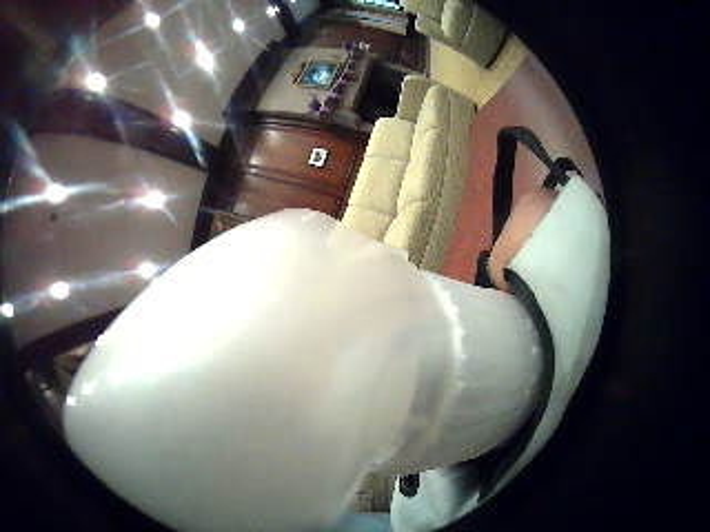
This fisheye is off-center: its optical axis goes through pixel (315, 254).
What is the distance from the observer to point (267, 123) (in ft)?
9.977

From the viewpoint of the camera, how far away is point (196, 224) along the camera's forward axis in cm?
343.9

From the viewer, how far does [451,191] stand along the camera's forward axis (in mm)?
761

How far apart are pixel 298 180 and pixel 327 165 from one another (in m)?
0.603

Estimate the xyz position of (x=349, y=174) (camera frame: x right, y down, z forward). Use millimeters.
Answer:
(611, -1429, 2843)

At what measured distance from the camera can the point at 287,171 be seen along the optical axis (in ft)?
10.078

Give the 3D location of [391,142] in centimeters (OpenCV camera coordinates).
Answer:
(68.6, -100.2, 128.7)

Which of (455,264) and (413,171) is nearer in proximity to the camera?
(455,264)

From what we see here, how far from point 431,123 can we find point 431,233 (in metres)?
0.776

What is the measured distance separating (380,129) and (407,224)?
110.3 centimetres

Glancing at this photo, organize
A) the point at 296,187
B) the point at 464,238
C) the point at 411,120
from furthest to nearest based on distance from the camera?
the point at 296,187 > the point at 411,120 > the point at 464,238

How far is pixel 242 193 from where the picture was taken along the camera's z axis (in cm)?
328.8

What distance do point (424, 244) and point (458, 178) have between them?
0.455 meters

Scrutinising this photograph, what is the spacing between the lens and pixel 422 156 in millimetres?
879

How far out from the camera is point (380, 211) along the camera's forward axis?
1.346 metres

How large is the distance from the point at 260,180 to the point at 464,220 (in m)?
3.467

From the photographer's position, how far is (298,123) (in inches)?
114.29

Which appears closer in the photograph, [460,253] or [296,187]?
[460,253]

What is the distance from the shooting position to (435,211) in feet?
2.613

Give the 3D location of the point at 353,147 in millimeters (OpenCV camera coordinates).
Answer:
(711, -1961, 2780)

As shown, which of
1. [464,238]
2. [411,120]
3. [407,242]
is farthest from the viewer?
[411,120]

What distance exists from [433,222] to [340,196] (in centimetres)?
228.1
